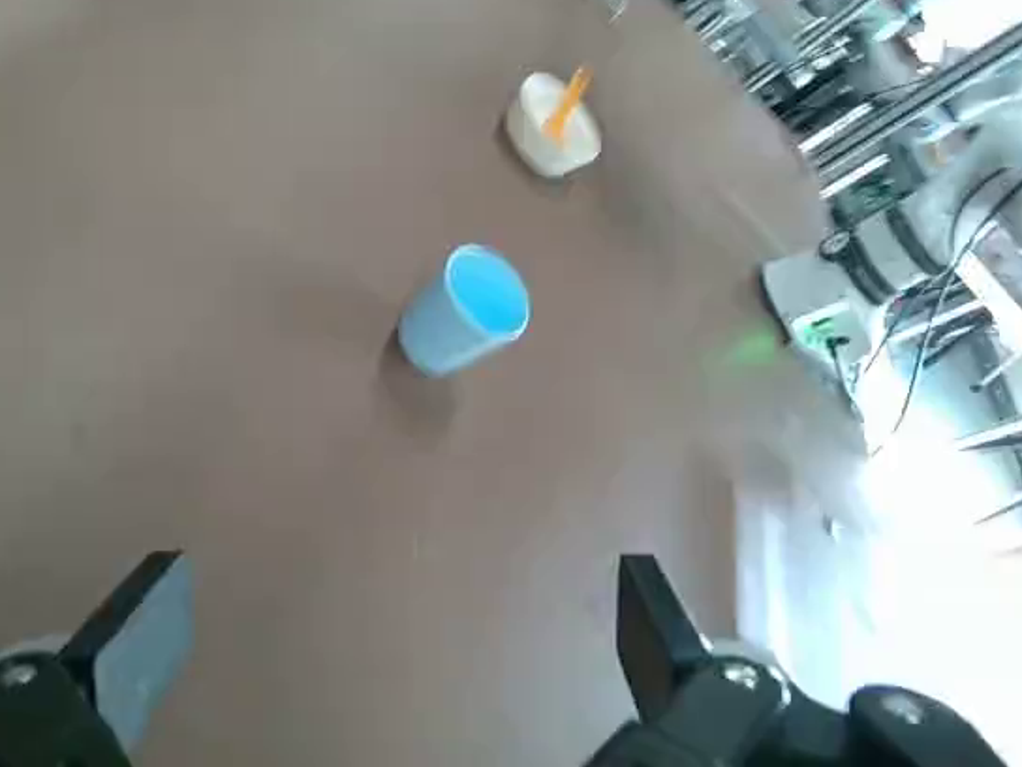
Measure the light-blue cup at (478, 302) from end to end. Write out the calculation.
Real size ≈ 10.6 cm
Edge pixels: (423, 371), (510, 264)
Size in pixels = √((510 − 423)² + (371 − 264)²) = 138 px
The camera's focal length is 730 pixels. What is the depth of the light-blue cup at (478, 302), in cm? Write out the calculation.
Depth = focal length × real size ÷ size in pixels = 730 × 10.6 ÷ 138 = 56.1 cm
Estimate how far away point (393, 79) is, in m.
0.746
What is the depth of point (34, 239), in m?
0.433
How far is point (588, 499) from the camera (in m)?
0.632
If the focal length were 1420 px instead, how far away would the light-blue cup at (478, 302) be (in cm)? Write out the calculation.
Depth = focal length × real size ÷ size in pixels = 1420 × 10.6 ÷ 138 = 109.1 cm
